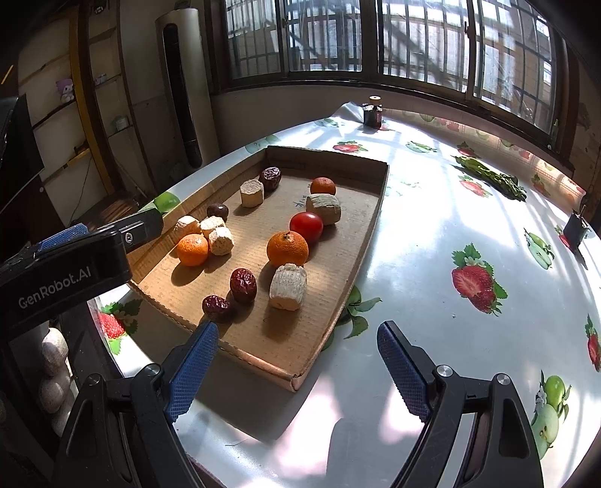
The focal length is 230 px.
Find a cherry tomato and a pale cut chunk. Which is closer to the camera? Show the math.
Cherry tomato: pixel (306, 226), depth ≈ 20.2 cm
Pale cut chunk: pixel (288, 286), depth ≈ 15.8 cm
Comparison: 15.8 < 20.2
Closer to the camera: pale cut chunk
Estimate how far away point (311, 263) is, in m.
0.202
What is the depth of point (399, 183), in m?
0.309
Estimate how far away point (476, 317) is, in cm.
15.0
